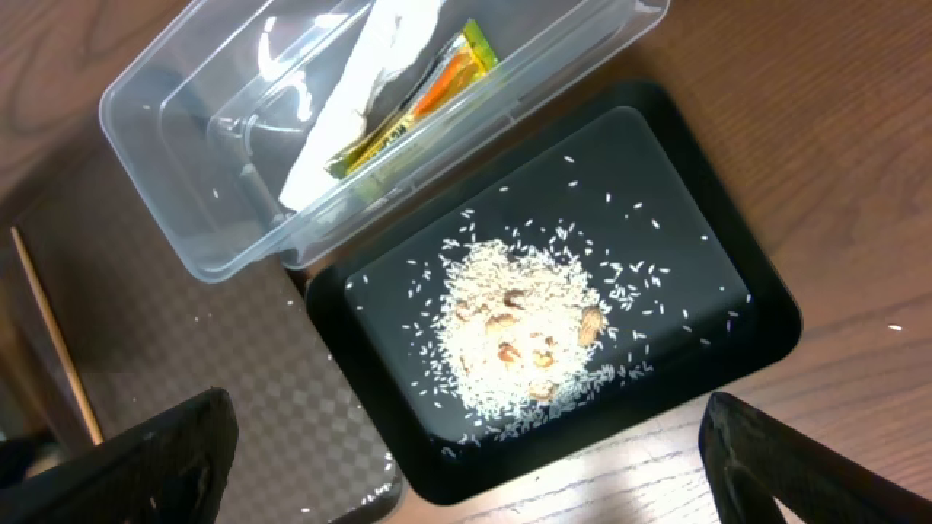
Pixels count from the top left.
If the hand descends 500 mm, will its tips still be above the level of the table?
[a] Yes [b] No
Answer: b
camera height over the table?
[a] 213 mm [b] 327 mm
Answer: b
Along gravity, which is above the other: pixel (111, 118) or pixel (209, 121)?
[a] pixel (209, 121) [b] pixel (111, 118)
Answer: b
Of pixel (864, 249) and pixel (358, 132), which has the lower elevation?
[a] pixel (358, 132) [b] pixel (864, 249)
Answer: b
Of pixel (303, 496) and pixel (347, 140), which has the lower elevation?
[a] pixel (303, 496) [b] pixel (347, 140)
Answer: a
